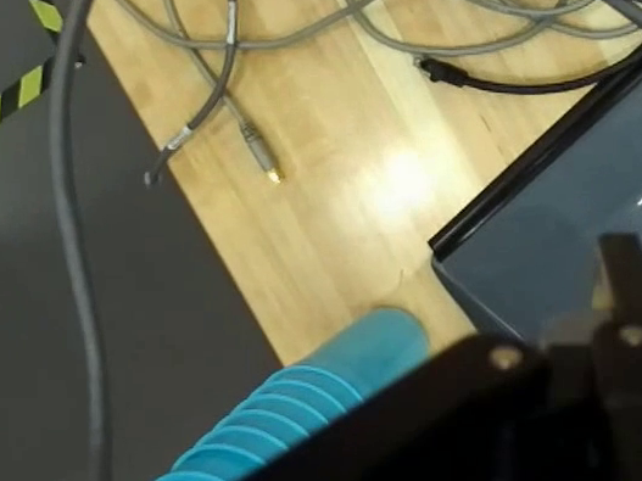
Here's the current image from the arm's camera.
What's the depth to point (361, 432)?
The camera is 104 mm from point (361, 432).
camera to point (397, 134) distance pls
Roughly 561 mm.
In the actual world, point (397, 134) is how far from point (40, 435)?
About 1910 mm, straight-line.
